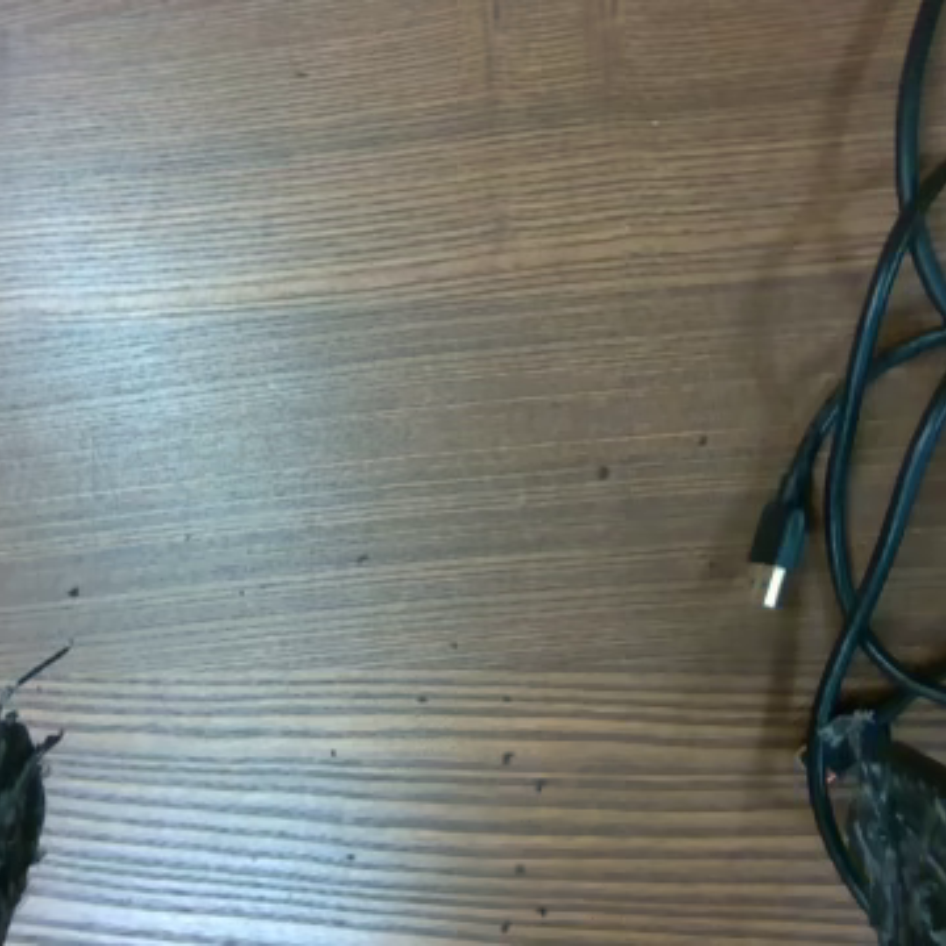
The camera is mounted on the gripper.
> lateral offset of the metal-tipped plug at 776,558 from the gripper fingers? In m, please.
0.096 metres right
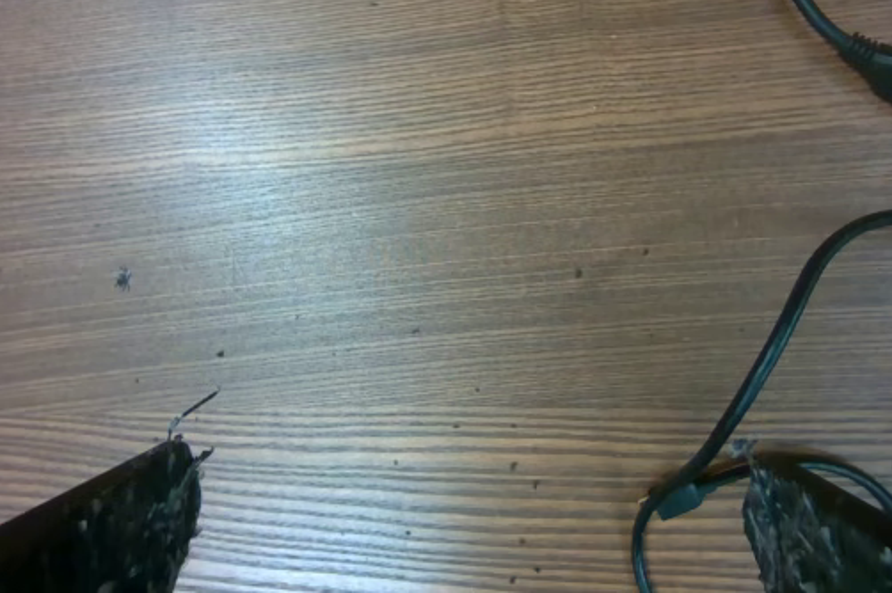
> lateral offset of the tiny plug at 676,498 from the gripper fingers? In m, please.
0.092 metres right
